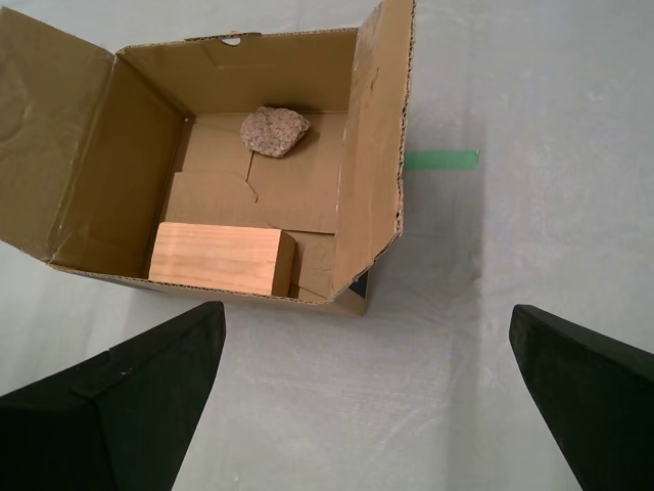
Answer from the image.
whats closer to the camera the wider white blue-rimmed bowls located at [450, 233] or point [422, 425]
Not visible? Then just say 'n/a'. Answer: n/a
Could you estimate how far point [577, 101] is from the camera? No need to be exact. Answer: around 34 cm
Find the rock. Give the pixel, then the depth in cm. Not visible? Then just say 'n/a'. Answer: [274, 132], 38 cm
